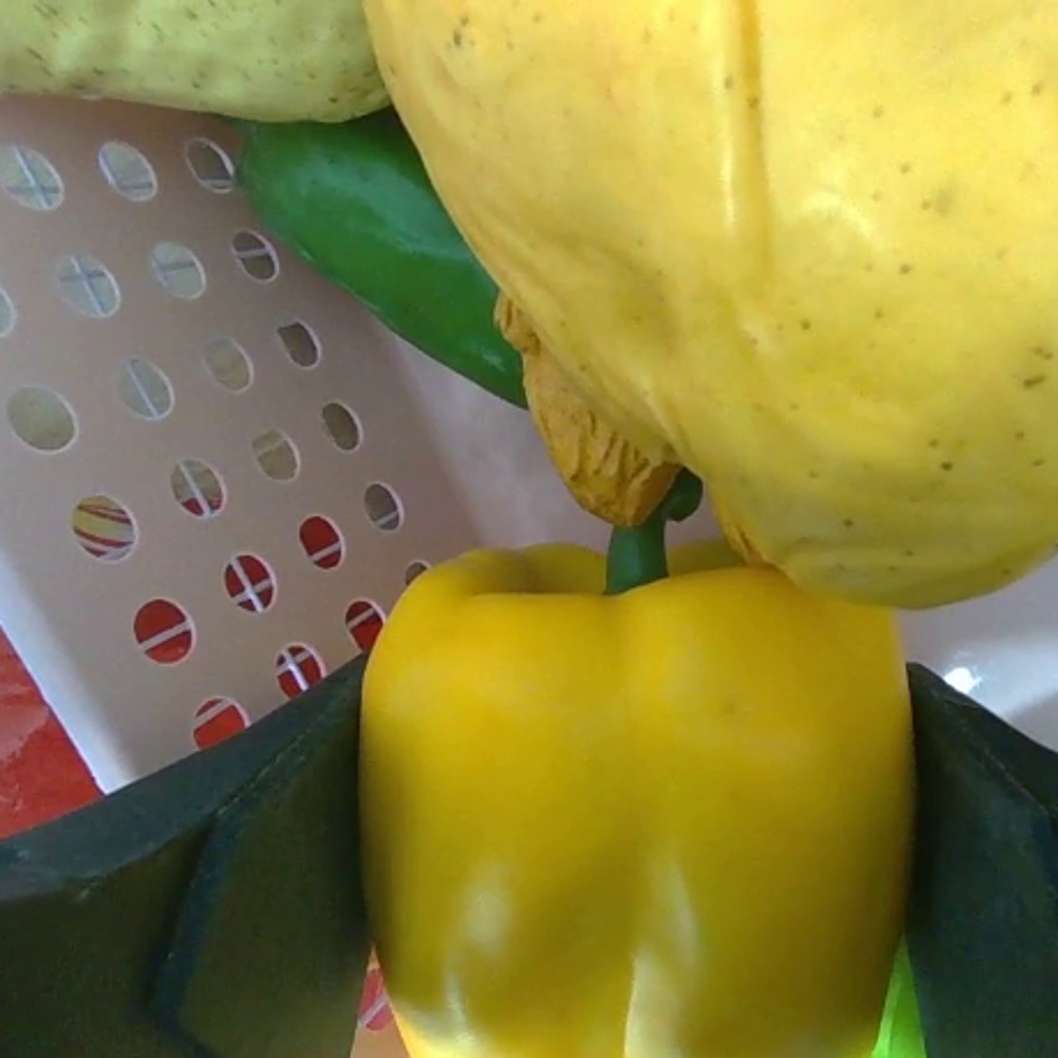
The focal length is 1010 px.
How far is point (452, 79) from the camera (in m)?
0.063
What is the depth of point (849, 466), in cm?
6.4
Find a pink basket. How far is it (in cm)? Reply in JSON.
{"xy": [153, 439], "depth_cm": 13.2}
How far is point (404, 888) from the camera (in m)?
0.107
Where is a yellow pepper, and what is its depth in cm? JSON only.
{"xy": [637, 773], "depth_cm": 10.1}
